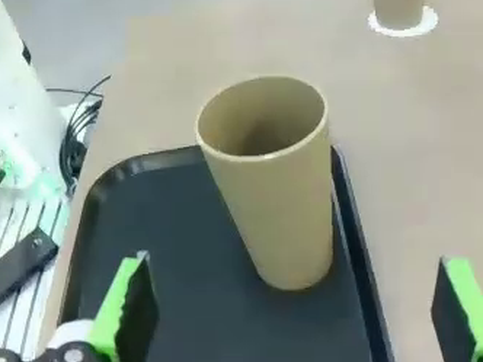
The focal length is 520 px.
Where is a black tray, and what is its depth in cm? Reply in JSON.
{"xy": [256, 359], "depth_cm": 36.3}
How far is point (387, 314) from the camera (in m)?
0.377
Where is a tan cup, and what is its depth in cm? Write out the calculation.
Location: (262, 130)
Opposite edges: (219, 188), (331, 179)
Apparent size = √((331 - 219)² + (188 - 179)²) = 112 px
Real size ≈ 7.3 cm
Depth = focal length · real size / apparent size = 520 · 7.3 / 112 = 33.9 cm
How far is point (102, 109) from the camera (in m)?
0.660
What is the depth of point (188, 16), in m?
0.823
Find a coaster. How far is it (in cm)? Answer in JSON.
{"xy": [431, 18], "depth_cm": 69.7}
